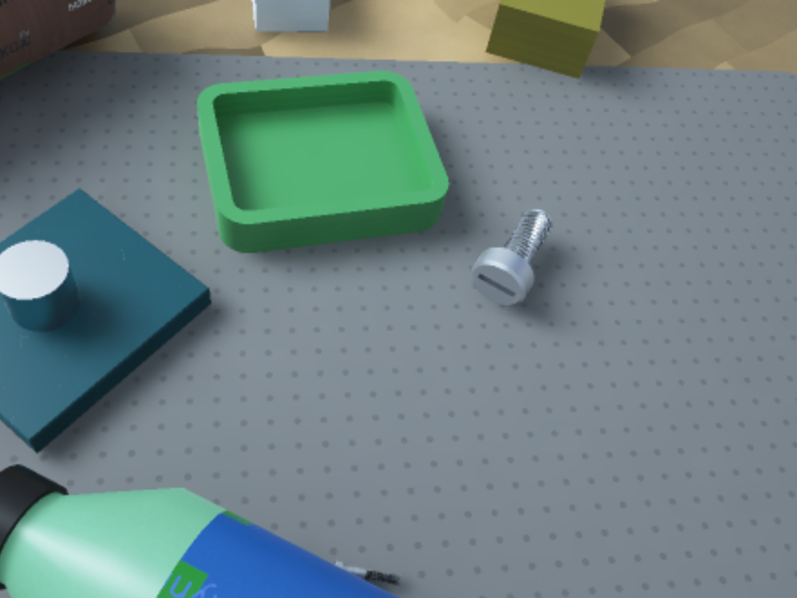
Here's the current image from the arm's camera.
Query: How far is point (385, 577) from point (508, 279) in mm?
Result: 115
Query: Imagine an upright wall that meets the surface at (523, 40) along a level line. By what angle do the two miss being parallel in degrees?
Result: 0
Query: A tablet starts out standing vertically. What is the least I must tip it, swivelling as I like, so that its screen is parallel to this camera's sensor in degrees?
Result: 55
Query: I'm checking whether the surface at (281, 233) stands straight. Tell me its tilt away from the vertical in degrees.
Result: 0
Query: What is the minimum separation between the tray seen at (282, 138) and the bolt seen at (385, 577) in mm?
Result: 122
